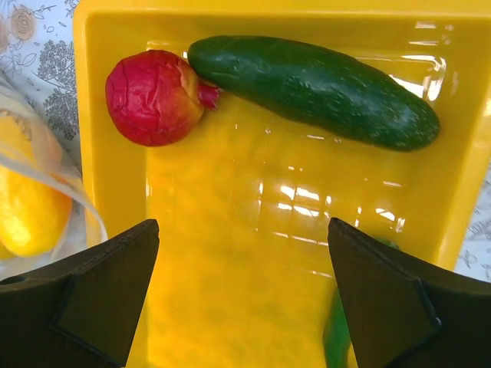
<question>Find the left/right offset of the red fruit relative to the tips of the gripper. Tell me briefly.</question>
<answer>56 mm left or so.</answer>
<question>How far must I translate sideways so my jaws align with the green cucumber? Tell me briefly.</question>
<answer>Close to 41 mm right.</answer>
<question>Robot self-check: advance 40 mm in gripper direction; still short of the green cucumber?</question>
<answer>yes</answer>
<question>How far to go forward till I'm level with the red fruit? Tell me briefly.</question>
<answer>About 81 mm.</answer>
